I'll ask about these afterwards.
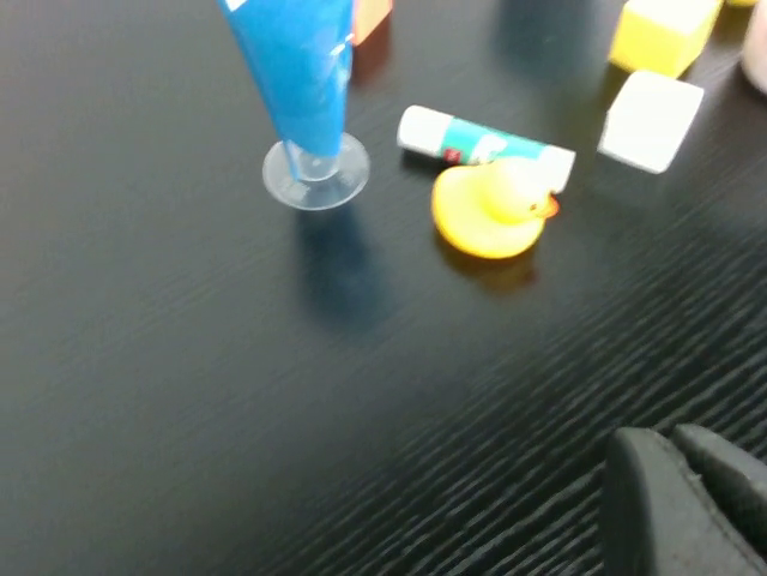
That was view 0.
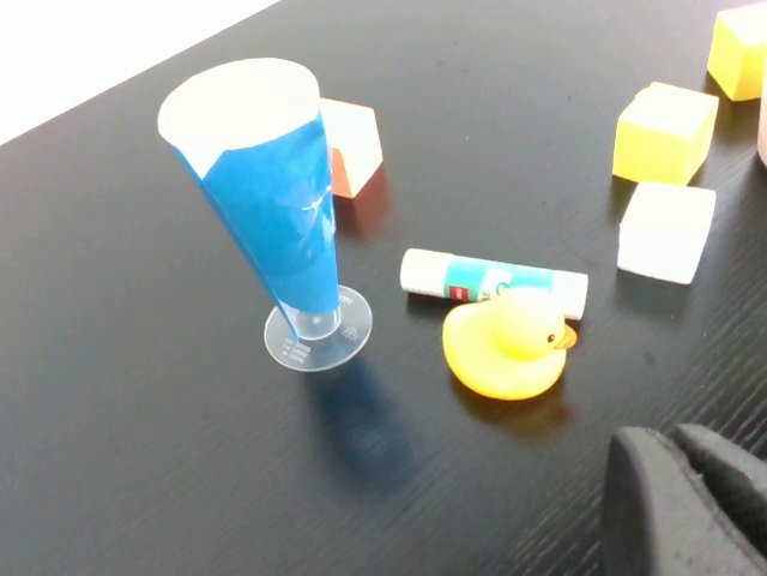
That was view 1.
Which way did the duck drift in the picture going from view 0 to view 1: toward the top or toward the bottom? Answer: toward the bottom
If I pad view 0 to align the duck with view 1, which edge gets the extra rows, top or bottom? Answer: top
